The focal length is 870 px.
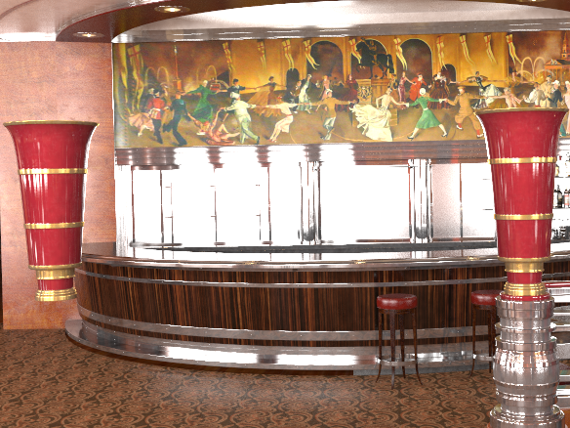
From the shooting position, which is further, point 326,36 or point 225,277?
point 326,36

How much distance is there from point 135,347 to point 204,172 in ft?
9.63

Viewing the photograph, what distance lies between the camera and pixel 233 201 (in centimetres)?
1119

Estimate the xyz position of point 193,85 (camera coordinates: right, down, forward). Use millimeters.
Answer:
(-1142, -1618, 10995)

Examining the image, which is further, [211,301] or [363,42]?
[363,42]

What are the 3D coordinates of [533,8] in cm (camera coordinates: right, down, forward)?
(303, -251, 1030)

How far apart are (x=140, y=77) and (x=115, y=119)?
0.61m

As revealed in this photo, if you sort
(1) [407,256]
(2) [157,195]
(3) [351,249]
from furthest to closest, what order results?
1. (2) [157,195]
2. (3) [351,249]
3. (1) [407,256]

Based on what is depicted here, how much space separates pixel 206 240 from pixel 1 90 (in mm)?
3128

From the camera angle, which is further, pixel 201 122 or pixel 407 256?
pixel 201 122

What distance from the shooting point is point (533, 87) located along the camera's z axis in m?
10.4

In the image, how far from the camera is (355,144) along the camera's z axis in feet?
35.1

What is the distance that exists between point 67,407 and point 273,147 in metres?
4.72

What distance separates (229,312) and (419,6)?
442 centimetres

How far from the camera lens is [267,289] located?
8.07 metres

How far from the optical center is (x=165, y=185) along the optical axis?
11305 millimetres

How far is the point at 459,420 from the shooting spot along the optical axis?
245 inches

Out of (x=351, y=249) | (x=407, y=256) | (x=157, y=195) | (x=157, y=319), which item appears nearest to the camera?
(x=407, y=256)

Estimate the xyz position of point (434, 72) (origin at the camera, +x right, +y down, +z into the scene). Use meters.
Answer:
(1.86, -1.75, 10.59)

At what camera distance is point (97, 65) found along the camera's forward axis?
434 inches

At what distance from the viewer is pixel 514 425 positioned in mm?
3422

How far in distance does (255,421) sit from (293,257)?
2033 mm

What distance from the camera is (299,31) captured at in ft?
35.2
